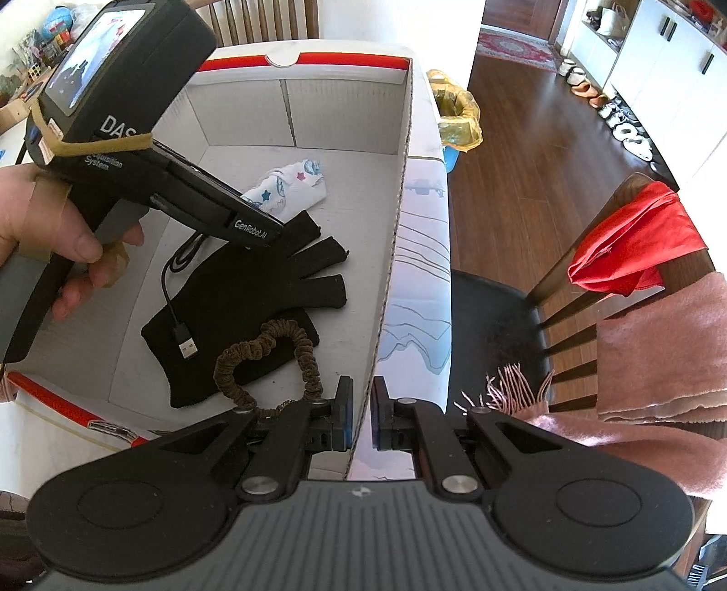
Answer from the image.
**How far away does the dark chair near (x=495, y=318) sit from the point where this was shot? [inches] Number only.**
22.4

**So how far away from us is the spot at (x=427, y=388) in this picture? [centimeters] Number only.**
21.5

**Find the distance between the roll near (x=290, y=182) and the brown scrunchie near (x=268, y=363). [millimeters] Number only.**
142

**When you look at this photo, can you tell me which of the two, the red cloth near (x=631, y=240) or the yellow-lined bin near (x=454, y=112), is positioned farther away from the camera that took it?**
yellow-lined bin

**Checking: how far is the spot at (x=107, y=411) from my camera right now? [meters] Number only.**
0.188

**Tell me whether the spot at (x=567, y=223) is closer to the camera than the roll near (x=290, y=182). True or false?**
false

